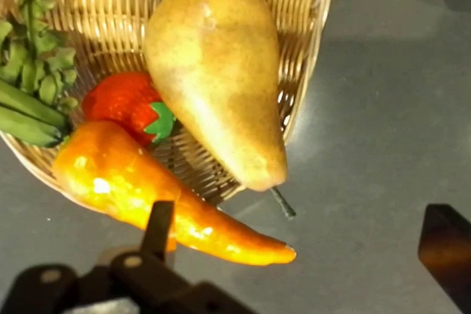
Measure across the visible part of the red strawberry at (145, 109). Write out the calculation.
Physical size ≈ 4.6 cm
Edges: (95, 86), (176, 124)
Size in the image = √((176 − 95)² + (124 − 86)²) = 89 px
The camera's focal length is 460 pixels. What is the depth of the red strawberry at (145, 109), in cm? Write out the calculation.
Distance = focal length × physical size / size in the image = 460 × 4.6 / 89 = 23.8 cm
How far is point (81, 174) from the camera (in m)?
0.206
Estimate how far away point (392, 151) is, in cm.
31.8
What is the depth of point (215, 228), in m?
0.224
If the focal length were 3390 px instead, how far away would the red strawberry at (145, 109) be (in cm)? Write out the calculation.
Distance = focal length × physical size / size in the image = 3390 × 4.6 / 89 = 175.2 cm
